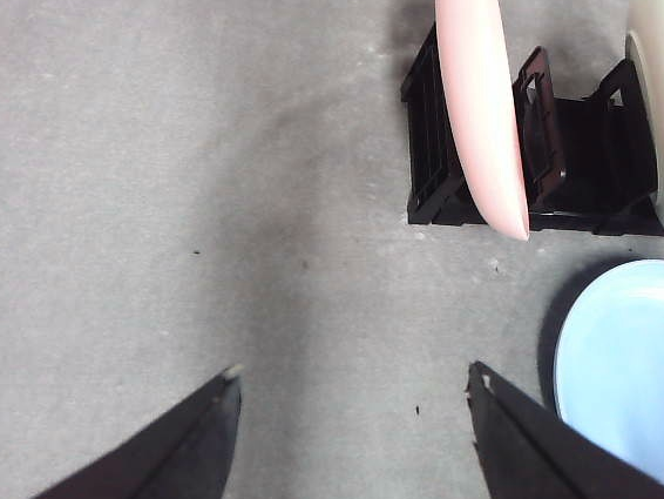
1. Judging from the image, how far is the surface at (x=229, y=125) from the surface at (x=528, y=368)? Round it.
28 centimeters
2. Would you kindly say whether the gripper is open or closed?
The gripper is open, with a wide gap between its two fingers.
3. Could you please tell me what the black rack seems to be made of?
The black rack seems to be made of plastic.
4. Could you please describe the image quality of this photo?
The photo is somewhat soft and grainy, but the main objects are still easy to make out.
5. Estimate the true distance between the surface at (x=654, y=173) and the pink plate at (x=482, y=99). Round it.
16 centimeters
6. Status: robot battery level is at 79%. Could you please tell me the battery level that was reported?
79%
